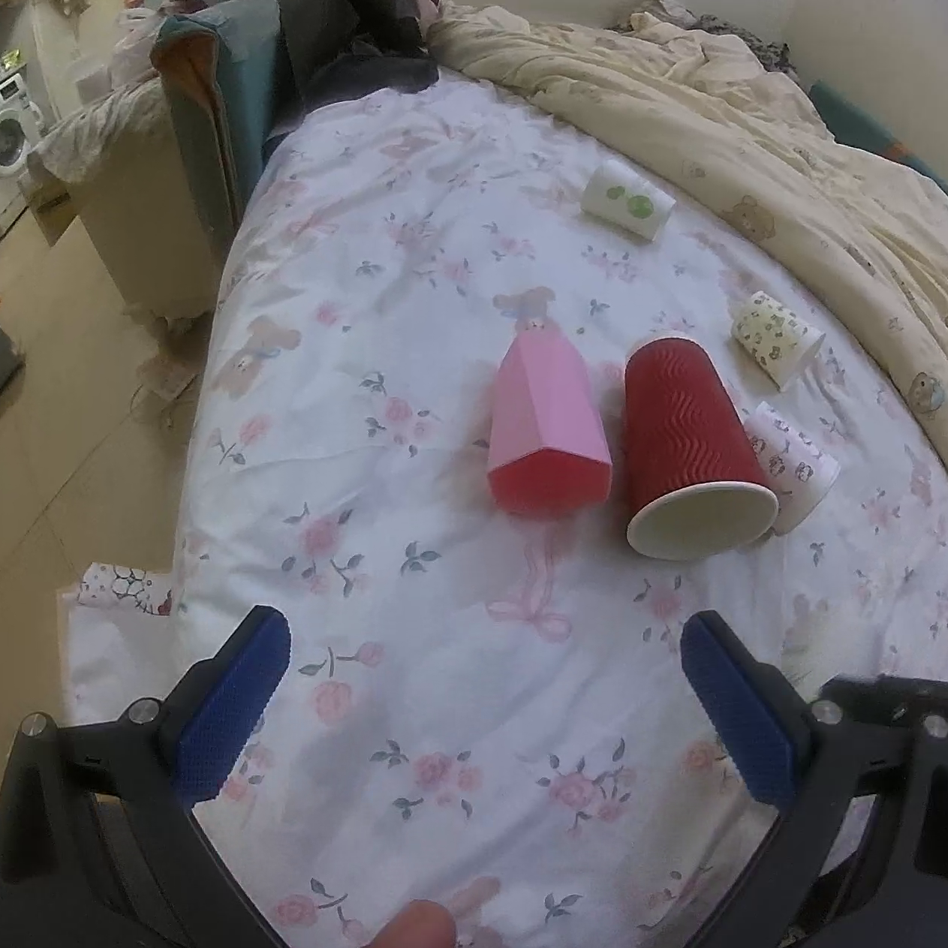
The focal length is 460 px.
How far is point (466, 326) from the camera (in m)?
0.310
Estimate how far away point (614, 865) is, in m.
0.169
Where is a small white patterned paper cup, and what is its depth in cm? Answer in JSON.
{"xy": [793, 464], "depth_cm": 24.0}
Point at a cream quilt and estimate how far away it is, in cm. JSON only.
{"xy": [820, 164], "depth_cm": 52.9}
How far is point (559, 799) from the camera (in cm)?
18.7
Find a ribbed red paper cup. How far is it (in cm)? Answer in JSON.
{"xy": [692, 449], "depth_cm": 21.2}
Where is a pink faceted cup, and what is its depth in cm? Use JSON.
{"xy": [549, 434], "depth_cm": 21.2}
